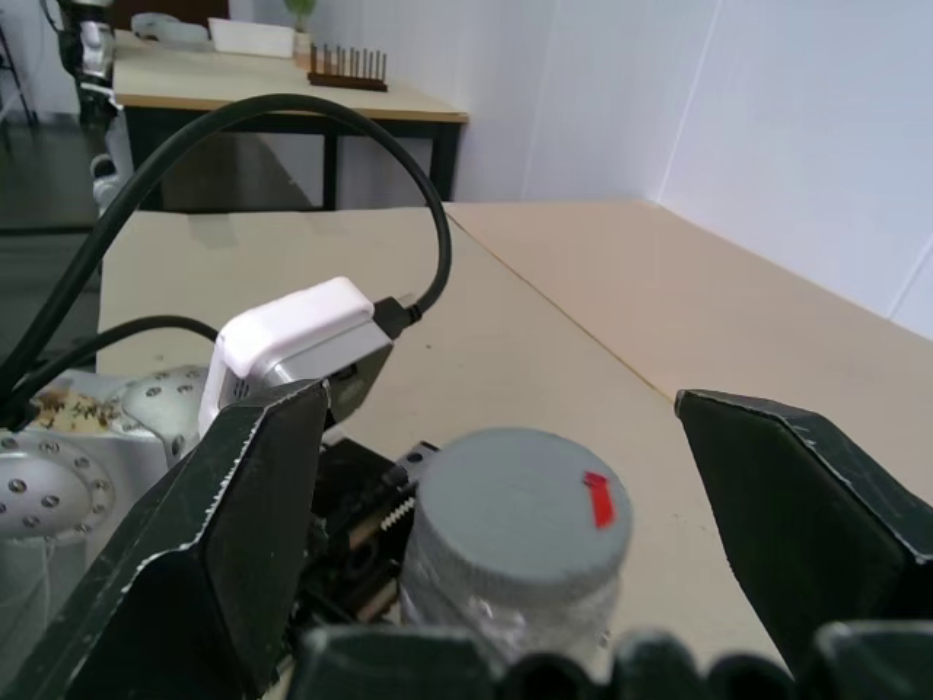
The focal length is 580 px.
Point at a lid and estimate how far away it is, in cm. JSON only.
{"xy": [518, 514], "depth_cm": 12.5}
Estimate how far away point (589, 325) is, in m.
0.55
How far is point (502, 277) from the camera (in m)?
0.61
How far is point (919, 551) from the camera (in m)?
0.06
